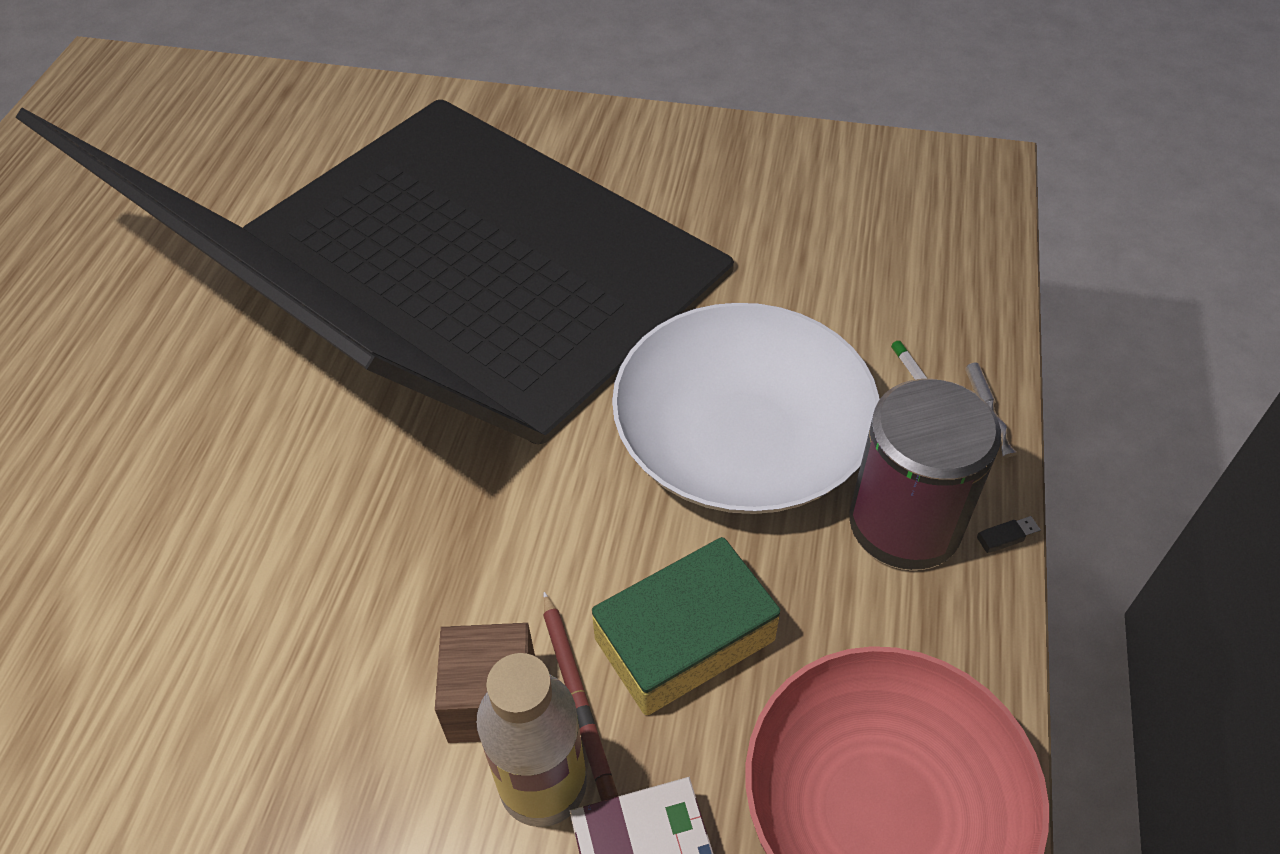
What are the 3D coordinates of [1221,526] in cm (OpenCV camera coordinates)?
(66.3, 11.3, 125.2)

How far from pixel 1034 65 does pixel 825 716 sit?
2077 mm

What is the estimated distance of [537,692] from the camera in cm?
51.5

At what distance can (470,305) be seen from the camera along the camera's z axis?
0.838m

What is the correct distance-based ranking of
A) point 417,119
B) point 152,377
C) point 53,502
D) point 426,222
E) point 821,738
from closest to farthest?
point 821,738
point 53,502
point 152,377
point 426,222
point 417,119

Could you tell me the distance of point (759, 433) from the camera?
0.769 metres

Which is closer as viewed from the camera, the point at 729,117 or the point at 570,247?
the point at 570,247

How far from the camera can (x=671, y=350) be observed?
79.0cm

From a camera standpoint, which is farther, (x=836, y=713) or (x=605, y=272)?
(x=605, y=272)

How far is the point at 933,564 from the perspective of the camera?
2.288 ft

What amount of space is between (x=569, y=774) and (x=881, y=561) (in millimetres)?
251

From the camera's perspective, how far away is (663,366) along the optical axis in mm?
786

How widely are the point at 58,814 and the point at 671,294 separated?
52.5cm

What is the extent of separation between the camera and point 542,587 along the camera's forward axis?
2.300ft

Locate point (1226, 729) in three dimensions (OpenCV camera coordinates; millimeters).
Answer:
(619, 319, 1158)

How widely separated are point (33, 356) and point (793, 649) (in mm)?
605

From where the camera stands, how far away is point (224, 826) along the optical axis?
24.09 inches
